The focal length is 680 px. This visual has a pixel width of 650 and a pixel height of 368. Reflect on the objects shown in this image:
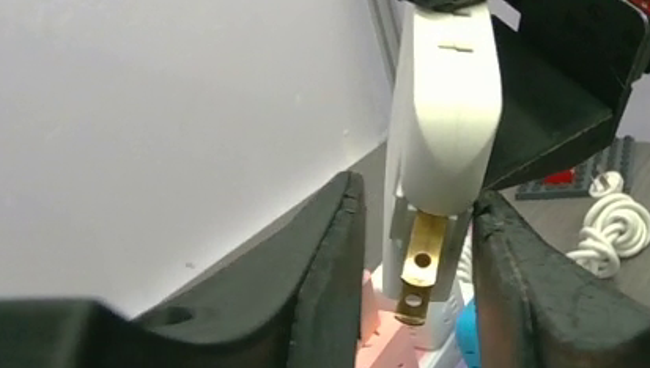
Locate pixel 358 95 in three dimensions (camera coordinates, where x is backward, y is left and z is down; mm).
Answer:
(-1030, -53, -135)

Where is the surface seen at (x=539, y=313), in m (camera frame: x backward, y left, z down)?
(-0.075, -0.024, 0.014)

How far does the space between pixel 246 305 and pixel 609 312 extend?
0.135 feet

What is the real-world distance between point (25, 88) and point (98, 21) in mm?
102

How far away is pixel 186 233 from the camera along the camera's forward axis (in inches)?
33.41

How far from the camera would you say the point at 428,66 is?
0.124 metres

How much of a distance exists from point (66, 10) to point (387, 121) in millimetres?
510

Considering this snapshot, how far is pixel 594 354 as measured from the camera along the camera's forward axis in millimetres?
43

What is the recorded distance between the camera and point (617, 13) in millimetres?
189

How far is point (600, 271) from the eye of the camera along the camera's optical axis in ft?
1.935

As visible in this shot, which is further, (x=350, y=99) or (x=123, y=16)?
(x=350, y=99)

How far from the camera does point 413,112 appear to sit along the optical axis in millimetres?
122

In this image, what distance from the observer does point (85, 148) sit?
0.756 meters

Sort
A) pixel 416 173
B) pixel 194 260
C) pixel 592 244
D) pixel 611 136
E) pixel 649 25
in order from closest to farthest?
pixel 416 173 < pixel 649 25 < pixel 611 136 < pixel 592 244 < pixel 194 260

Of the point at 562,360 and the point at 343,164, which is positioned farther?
the point at 343,164

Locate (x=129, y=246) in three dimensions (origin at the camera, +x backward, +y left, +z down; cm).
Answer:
(-80.3, 21.0, 6.6)

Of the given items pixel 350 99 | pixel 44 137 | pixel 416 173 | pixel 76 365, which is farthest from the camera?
pixel 350 99

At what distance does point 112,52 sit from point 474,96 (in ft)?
2.305

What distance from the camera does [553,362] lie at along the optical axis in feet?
0.181

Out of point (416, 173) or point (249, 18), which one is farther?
point (249, 18)

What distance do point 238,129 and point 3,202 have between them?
10.96 inches

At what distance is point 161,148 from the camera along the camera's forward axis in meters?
0.816

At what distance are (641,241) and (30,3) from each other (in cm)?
62.9
